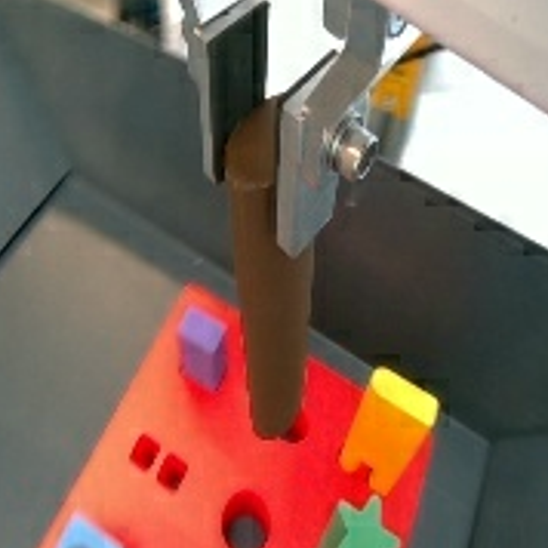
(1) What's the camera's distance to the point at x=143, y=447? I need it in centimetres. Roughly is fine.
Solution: 38 cm.
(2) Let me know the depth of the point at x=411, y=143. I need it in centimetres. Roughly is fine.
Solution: 44 cm.
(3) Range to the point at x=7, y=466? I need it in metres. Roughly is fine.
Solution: 0.40 m.
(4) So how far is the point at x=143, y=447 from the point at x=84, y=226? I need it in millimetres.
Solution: 225 mm.
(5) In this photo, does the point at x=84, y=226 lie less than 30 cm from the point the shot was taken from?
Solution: No.
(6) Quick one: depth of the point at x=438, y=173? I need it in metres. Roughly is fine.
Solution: 0.45 m.
